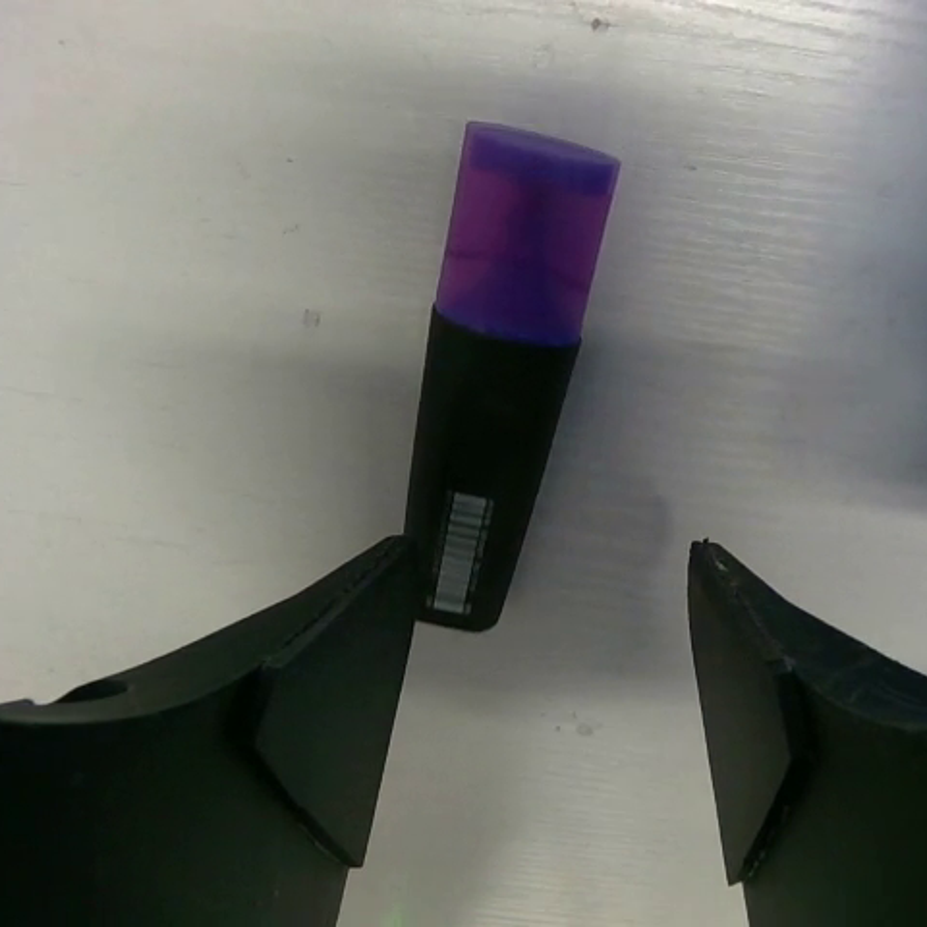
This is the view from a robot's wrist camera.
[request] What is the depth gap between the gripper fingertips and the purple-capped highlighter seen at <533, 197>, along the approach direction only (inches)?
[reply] 1.2
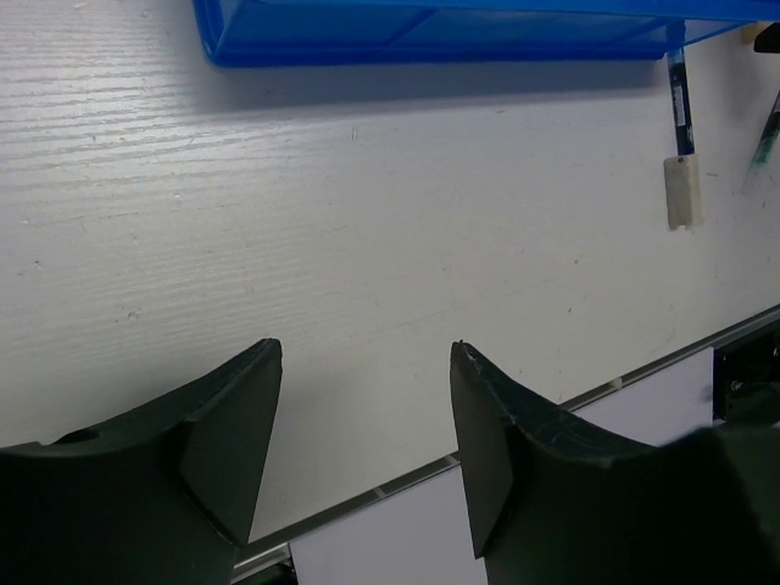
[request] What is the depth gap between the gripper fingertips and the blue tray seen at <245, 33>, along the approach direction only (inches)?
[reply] 4.9
